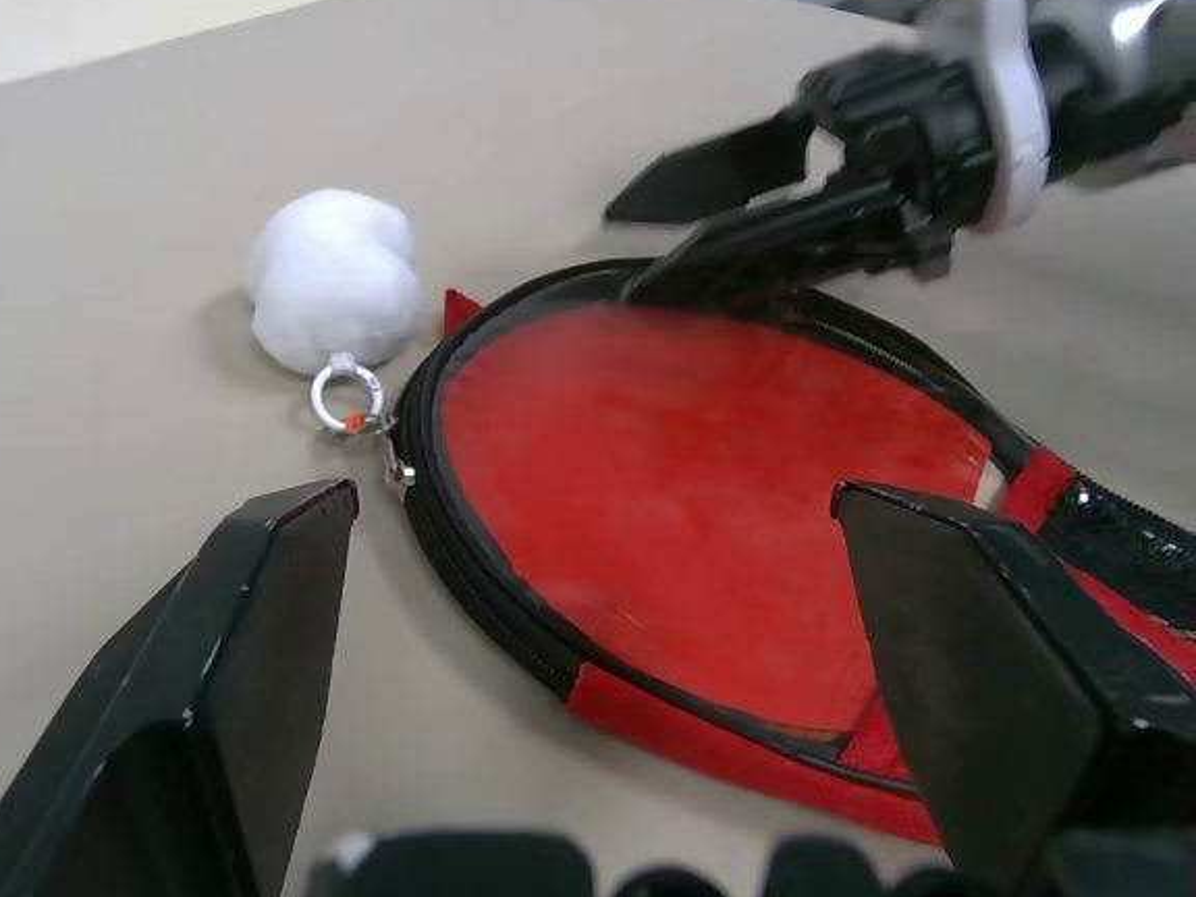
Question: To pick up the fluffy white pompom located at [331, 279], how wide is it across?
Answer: Around 5 centimeters.

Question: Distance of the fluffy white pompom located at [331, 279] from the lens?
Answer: Around 25 centimeters.

